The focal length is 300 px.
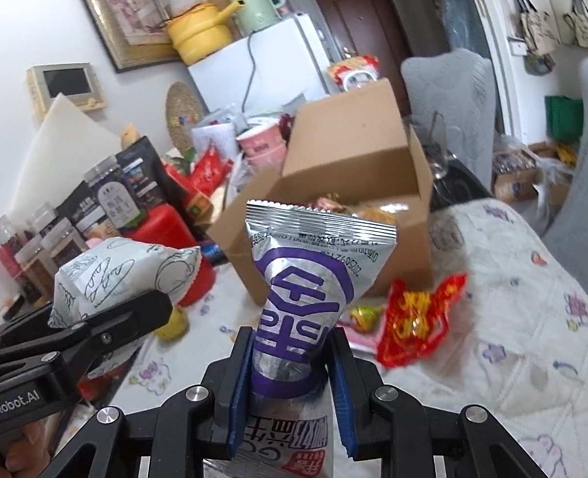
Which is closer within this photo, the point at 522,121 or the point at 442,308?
the point at 442,308

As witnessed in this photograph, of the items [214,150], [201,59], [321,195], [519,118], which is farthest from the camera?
[519,118]

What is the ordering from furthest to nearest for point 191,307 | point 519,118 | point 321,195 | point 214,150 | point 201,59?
point 519,118, point 201,59, point 214,150, point 321,195, point 191,307

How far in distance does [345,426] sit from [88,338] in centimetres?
10.1

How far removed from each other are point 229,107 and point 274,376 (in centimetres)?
70.9

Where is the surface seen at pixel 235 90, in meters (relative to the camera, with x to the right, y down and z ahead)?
(-0.219, -0.568, 1.037)

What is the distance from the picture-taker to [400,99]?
11.023ft

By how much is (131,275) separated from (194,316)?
33.5 cm

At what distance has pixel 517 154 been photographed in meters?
1.371

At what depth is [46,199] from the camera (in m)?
0.445

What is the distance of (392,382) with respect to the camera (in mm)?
235

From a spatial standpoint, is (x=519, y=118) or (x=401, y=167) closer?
(x=401, y=167)

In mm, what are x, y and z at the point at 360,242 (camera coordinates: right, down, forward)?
(23, 1, 102)

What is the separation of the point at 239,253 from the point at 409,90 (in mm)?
787

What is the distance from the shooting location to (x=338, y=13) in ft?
9.706

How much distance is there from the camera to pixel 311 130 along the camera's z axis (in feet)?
1.905

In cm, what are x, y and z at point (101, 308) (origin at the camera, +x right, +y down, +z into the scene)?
(-9.0, 3.1, 11.8)

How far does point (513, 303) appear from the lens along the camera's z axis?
9.28 inches

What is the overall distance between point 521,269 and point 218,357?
14.60 inches

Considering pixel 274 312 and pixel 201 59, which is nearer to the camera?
pixel 274 312

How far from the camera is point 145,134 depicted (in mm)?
824

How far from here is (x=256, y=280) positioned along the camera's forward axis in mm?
366

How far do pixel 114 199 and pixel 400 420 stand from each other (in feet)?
1.419
